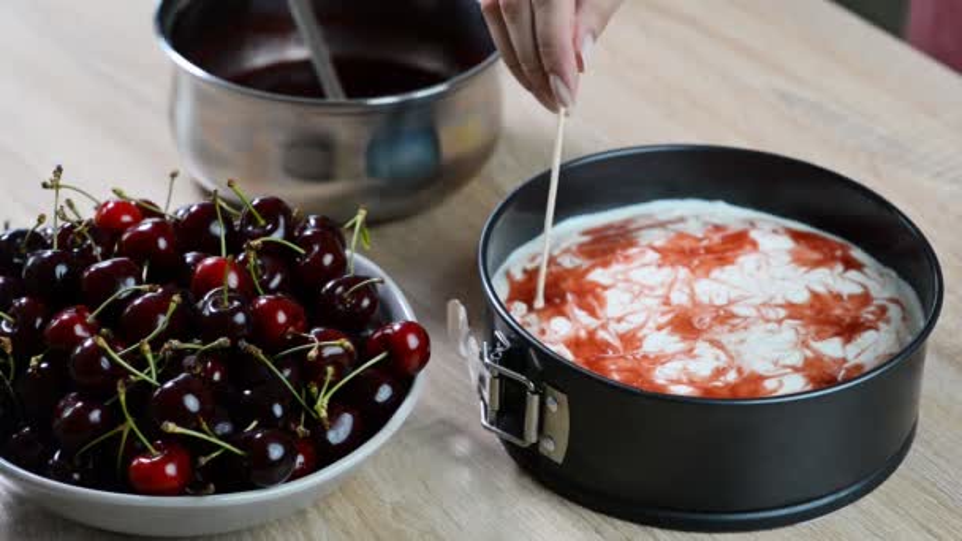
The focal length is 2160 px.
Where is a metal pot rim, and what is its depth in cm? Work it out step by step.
Position in the image: (709, 401)
Edge pixels: (478, 258), (940, 302)
Span in the image = sqrt((940 - 478)^2 + (302 - 258)^2) = 464 px
Real span: about 18.7 cm
Depth = focal length * real span / span in the image = 2160 * 18.7 / 464 = 87.1 cm
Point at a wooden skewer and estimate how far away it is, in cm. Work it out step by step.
Position in the image: (551, 206)
Edge pixels: (538, 309), (564, 108)
Span in the image = sqrt((564 - 538)^2 + (309 - 108)^2) = 203 px
Real span: about 8.9 cm
Depth = focal length * real span / span in the image = 2160 * 8.9 / 203 = 94.7 cm
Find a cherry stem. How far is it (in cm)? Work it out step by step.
Position in the image: (200, 437)
Edge pixels: (162, 424), (246, 453)
Span in the image = sqrt((246 - 162)^2 + (453 - 424)^2) = 89 px
Real span: about 3.3 cm
Depth = focal length * real span / span in the image = 2160 * 3.3 / 89 = 80.1 cm
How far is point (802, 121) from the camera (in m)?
1.155
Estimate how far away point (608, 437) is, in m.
0.869
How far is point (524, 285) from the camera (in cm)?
98.0
